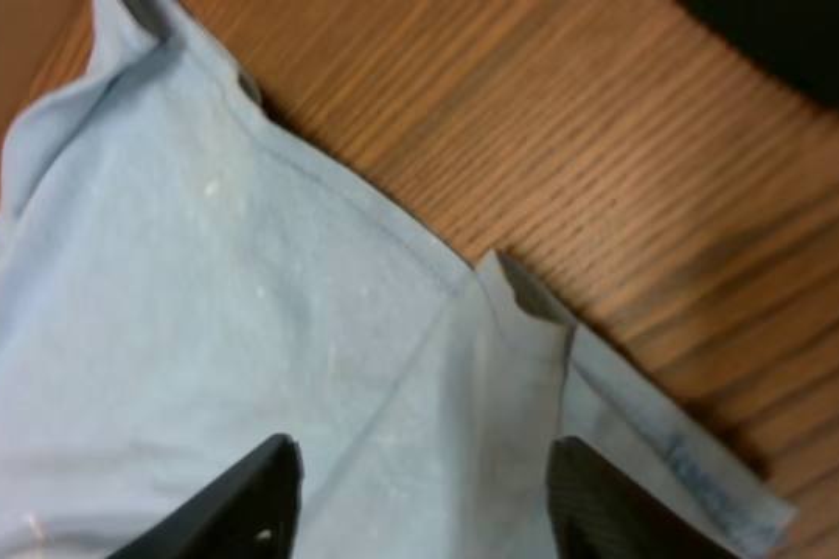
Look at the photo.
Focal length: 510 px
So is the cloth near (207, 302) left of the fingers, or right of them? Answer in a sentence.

With the gripper as reference, the cloth near (207, 302) sits to the left.

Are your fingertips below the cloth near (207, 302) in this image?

Yes.

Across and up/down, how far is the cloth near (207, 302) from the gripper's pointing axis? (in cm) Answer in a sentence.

The alignment correction needed for the cloth near (207, 302) in the end effector's frame is 8.9 cm left and 2.4 cm down.

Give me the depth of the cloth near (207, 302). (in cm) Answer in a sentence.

Measured from the camera, the cloth near (207, 302) is 20.6 cm away.

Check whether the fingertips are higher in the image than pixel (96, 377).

No.

